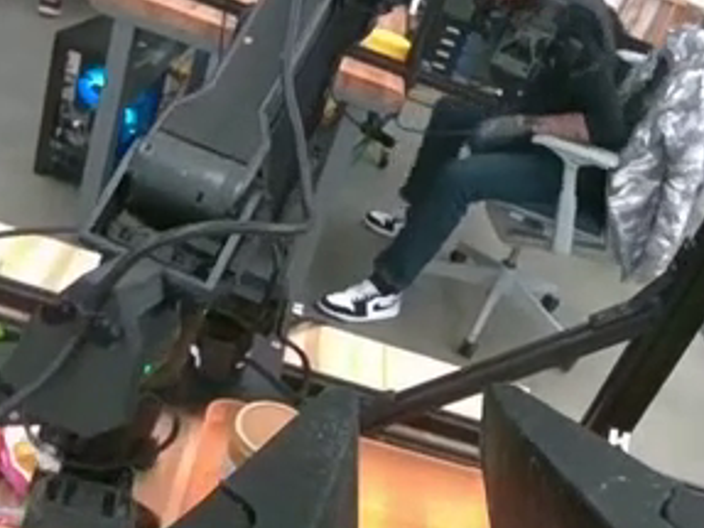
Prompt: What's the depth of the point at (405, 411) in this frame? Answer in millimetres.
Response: Approximately 737mm.

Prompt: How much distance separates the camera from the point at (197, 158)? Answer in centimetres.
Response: The depth is 42.5cm.

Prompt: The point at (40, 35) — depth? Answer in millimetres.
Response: The point at (40, 35) sits about 3629mm away.

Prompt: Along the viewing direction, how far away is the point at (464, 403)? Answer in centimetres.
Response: Somewhere near 84.5cm.

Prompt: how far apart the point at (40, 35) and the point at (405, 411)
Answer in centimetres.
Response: approx 344.8cm

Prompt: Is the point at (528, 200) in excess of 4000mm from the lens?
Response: No.

